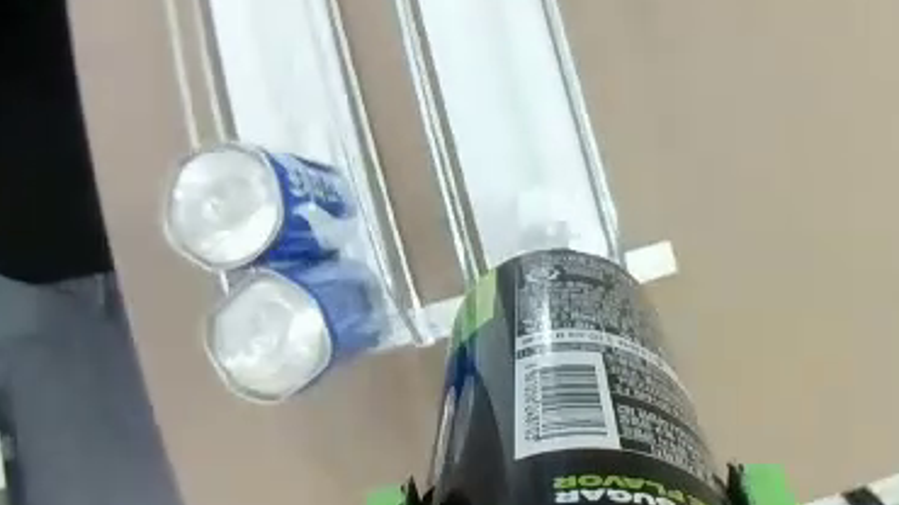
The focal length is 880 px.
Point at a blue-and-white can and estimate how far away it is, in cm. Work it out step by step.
Location: (285, 326)
Edges: (263, 267), (324, 372)
Apparent span = sqrt((324 - 263)^2 + (372 - 267)^2) = 121 px
True span ≈ 4.8 cm
Depth = focal length * true span / apparent span = 880 * 4.8 / 121 = 34.9 cm
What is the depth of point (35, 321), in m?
1.353
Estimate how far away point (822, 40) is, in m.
0.470
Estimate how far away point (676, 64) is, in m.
0.471
